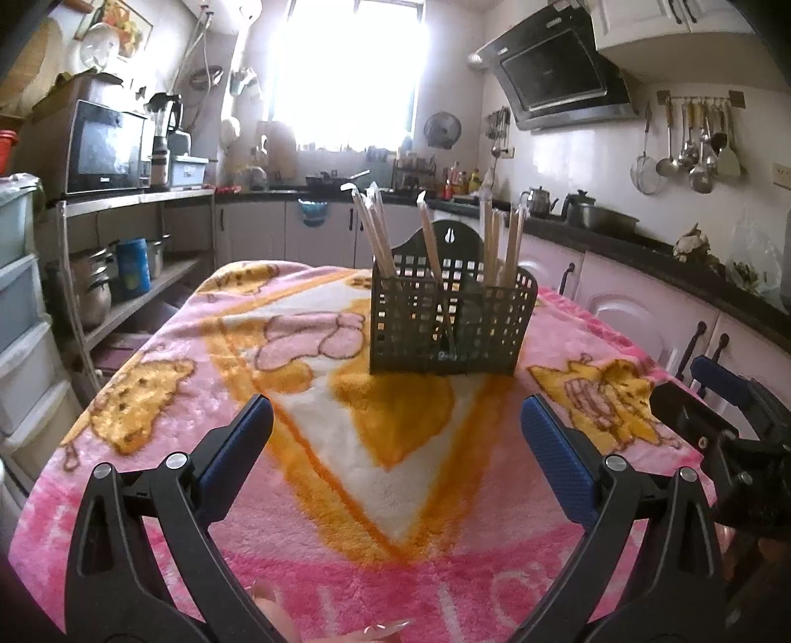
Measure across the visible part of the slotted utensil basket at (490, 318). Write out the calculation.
True span ≈ 18.0 cm
Edge pixels: (452, 374), (455, 222)
Span in the image = √((455 - 452)² + (374 - 222)²) = 152 px
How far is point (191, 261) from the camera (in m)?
1.26
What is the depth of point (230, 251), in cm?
157.3
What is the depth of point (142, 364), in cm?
27.0
